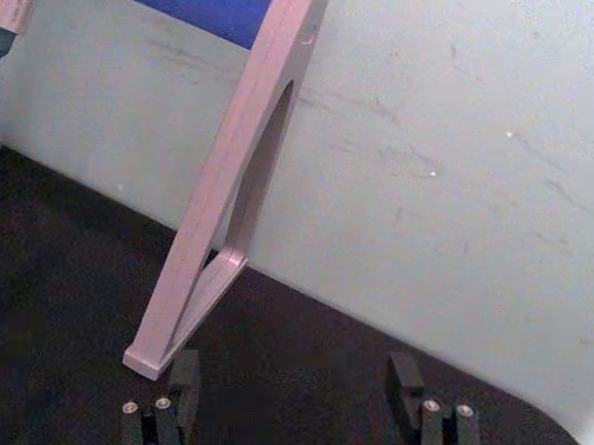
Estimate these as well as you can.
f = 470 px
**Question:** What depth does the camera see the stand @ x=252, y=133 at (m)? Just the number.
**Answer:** 0.262

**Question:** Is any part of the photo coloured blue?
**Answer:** Yes, near the top

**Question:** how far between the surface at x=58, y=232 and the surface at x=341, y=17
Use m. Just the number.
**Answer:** 0.291

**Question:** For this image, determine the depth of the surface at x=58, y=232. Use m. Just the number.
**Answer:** 0.386

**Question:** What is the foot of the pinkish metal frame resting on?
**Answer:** The black surface

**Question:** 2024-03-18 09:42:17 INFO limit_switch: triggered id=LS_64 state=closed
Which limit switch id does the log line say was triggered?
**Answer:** LS_64

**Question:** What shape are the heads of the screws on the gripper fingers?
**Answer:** The screw heads are round.

